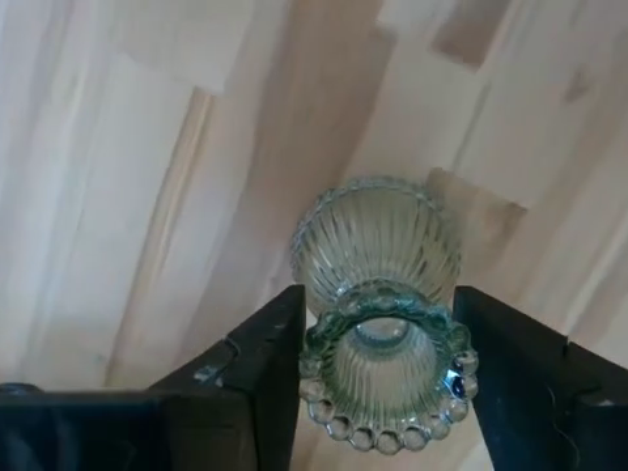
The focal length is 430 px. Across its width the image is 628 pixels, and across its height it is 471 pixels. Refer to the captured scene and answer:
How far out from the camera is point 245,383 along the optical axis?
0.062 meters

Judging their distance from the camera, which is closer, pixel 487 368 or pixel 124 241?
pixel 487 368

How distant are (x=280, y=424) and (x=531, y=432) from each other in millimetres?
43

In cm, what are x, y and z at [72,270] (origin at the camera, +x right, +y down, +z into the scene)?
(-8.7, 1.3, 15.7)

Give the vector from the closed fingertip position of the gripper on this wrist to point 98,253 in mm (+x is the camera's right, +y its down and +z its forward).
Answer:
(-93, -14, 46)

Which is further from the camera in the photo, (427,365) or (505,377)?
(427,365)

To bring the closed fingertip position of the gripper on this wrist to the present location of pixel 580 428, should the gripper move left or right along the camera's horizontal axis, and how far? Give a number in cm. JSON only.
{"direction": "right", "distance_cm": 1.9}

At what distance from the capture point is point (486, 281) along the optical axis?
5.50 inches

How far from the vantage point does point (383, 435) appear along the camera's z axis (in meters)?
0.091

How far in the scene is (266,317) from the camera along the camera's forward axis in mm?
85

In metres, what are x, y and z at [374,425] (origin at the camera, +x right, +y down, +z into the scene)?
(0.013, 0.042, 0.092)

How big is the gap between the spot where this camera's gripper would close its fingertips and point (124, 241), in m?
0.096

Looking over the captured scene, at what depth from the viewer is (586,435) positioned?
0.173 ft

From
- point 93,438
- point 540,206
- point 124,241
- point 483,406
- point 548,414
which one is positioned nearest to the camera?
point 93,438

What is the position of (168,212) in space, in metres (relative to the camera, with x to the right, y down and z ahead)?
(-0.050, -0.008, 0.148)

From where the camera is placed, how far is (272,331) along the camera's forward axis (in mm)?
79

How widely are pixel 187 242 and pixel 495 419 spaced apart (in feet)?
0.365

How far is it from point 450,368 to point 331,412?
0.028 metres

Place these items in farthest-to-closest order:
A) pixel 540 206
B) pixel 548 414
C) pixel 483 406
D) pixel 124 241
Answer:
1. pixel 124 241
2. pixel 540 206
3. pixel 483 406
4. pixel 548 414

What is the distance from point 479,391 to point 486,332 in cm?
1.4

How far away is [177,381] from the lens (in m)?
0.062

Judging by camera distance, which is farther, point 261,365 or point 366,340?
point 366,340

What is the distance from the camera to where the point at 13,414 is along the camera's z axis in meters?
0.036

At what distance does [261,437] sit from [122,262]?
108mm

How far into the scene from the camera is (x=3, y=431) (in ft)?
0.118

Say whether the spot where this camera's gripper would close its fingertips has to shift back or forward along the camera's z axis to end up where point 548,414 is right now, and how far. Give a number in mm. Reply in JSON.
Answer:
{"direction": "back", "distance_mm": 48}

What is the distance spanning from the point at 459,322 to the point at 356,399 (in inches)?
1.15
